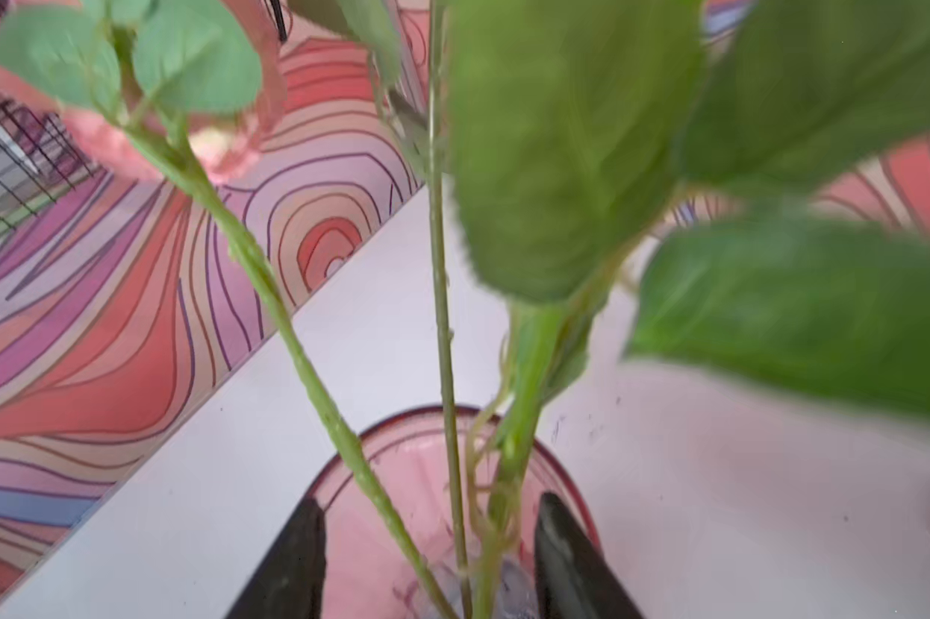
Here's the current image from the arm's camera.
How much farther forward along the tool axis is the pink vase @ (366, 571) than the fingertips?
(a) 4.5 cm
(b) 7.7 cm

a

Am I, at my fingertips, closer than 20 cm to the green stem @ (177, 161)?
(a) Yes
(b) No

a

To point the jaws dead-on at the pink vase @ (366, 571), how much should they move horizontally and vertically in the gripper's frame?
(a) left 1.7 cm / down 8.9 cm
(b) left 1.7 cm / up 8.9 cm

a

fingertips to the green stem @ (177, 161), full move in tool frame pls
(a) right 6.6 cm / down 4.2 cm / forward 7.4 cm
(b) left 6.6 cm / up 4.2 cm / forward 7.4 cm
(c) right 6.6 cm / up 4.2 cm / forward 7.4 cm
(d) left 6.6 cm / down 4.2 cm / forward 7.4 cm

b

